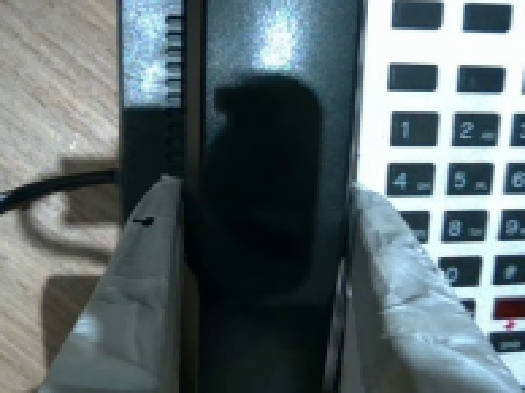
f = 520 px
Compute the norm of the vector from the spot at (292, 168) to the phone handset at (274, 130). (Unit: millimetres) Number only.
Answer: 11
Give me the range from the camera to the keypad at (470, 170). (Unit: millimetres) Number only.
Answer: 169
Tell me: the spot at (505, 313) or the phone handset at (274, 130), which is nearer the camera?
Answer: phone handset at (274, 130)
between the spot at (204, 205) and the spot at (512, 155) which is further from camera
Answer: spot at (512, 155)
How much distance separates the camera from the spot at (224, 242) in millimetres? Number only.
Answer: 138
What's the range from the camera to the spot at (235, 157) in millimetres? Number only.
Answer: 135
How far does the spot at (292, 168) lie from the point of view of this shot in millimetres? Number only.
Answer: 137
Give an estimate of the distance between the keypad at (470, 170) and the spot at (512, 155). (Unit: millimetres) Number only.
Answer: 15
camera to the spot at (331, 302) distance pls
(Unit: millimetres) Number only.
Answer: 146
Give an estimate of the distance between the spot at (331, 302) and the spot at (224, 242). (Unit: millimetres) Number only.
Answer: 35
